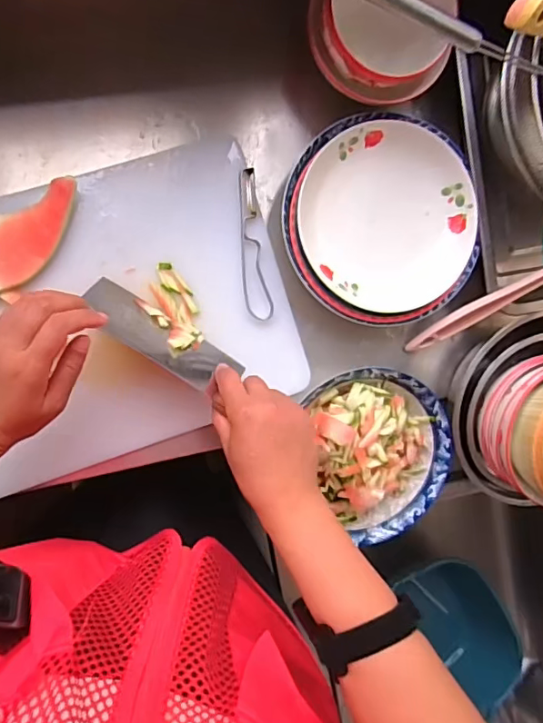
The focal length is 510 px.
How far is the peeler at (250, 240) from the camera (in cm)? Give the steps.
Edges: (241, 171), (263, 322)
True span ~ 16.7 cm
Span in the image = sqrt((263 - 241)**2 + (322 - 171)**2) = 153 px
Depth = focal length * true span / span in the image = 510 * 16.7 / 153 = 55.7 cm
